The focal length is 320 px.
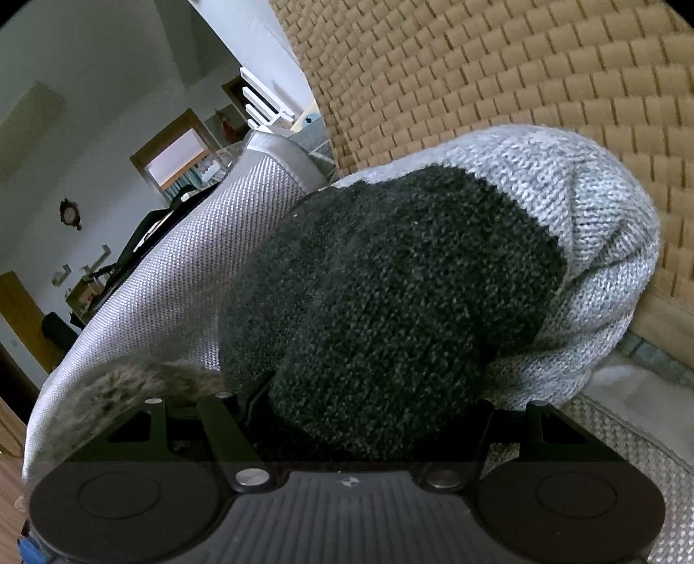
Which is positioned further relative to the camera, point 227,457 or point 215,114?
point 215,114

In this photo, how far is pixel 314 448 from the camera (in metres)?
0.08

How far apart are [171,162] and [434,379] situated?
3.31m

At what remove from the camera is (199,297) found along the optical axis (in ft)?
0.96

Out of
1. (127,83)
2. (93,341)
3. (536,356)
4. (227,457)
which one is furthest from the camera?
(127,83)

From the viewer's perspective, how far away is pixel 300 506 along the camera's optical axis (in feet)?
0.17

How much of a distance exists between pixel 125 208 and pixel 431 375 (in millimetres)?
3328

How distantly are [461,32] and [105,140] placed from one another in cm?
327.5

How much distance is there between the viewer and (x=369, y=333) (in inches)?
3.20

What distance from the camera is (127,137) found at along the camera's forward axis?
2.20m

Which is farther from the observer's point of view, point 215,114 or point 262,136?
point 215,114

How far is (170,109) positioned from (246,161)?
293.0cm

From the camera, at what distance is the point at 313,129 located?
0.978 feet

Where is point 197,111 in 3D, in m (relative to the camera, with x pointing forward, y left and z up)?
(2.412, 1.368, 1.744)

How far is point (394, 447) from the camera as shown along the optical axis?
78mm

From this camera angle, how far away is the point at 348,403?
0.271 ft

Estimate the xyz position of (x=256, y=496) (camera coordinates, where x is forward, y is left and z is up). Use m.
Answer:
(0.052, 0.017, -0.037)
